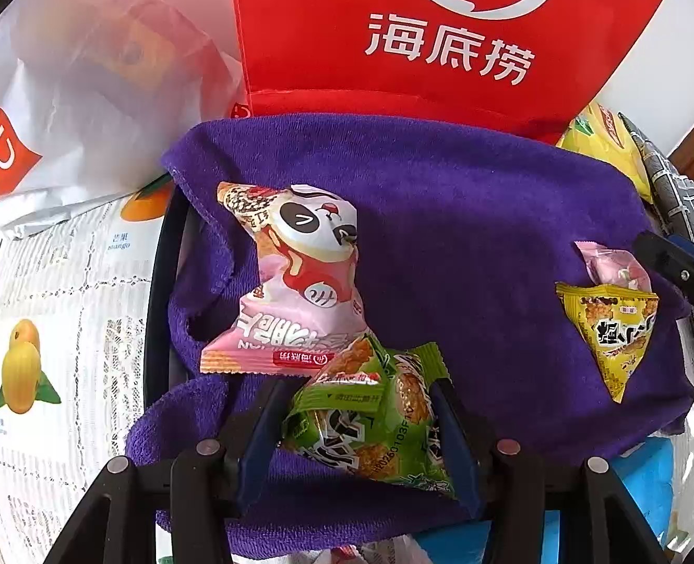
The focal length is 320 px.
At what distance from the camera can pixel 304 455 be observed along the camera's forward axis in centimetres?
9.4

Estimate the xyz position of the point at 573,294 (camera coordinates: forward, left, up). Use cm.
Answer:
(15.9, -13.6, -0.5)

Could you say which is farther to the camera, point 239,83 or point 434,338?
point 239,83

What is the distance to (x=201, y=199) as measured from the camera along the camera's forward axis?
14.9 cm

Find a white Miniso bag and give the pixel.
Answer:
(49, 97)

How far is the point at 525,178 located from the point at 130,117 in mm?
261

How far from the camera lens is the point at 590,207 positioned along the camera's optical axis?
0.20 meters

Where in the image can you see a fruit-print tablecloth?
[49,332]

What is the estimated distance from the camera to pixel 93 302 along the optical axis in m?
0.15

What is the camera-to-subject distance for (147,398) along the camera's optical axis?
4.04 inches

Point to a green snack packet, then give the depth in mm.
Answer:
[372,421], 87 mm

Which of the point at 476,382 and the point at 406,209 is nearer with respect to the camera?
the point at 476,382

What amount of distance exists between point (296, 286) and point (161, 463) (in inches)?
2.84

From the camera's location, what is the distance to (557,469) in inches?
2.37

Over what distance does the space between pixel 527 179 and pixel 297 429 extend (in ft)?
0.74

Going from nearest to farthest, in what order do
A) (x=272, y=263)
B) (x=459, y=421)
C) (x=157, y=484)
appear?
(x=157, y=484)
(x=459, y=421)
(x=272, y=263)

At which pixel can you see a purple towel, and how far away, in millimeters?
(466, 212), 190 millimeters

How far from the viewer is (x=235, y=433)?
7.6 centimetres

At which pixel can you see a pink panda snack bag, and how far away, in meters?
(299, 280), 0.109 meters

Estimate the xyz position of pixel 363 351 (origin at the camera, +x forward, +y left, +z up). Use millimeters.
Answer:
(101, -5, -22)

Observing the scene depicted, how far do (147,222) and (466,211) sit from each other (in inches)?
7.92

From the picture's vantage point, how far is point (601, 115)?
218mm
